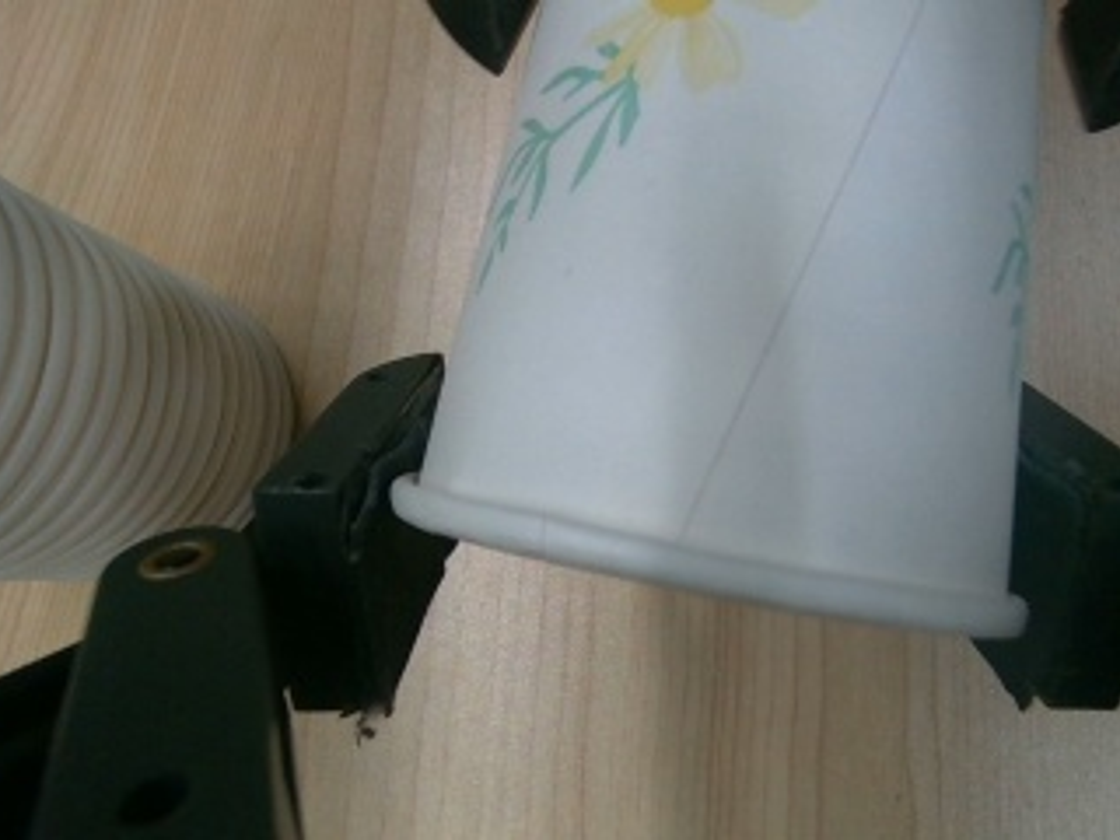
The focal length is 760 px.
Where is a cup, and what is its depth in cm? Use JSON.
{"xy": [750, 299], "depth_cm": 5.0}
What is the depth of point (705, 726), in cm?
15.9
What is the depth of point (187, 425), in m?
0.149
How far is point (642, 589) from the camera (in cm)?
16.6
